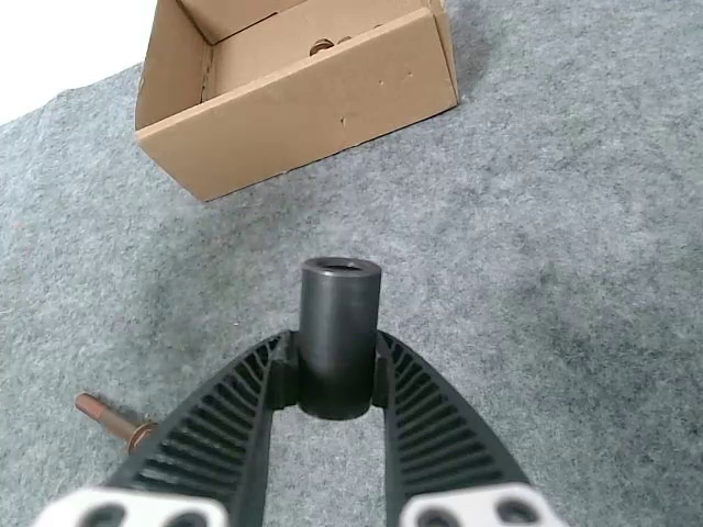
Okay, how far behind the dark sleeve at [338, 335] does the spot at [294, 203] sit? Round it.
20 cm.
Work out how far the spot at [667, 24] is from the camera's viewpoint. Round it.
28 cm.
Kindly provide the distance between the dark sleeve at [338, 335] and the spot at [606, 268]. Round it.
16 cm.
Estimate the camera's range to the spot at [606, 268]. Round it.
23 cm.
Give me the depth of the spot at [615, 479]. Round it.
19 cm.
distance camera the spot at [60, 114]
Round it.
48 cm.
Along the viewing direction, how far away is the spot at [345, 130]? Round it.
30 cm.
